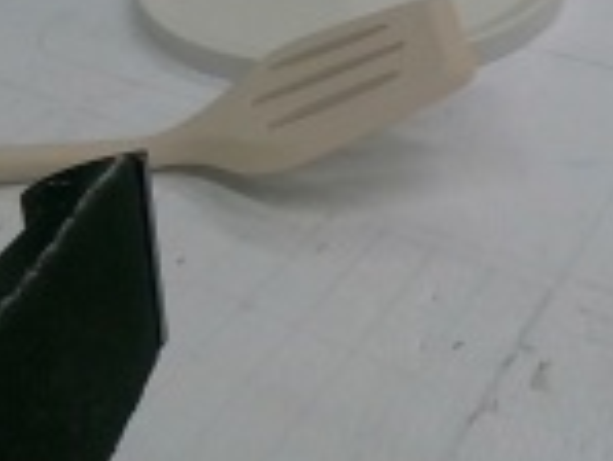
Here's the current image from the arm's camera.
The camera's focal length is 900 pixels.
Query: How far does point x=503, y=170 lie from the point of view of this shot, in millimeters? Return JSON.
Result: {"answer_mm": 308}
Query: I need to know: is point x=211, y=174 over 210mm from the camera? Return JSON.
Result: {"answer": true}
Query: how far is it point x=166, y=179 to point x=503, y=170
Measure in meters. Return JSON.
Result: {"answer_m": 0.120}
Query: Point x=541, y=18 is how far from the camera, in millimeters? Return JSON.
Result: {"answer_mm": 378}
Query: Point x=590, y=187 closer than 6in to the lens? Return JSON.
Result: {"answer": false}
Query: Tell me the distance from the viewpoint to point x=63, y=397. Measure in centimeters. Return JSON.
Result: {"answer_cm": 8.1}
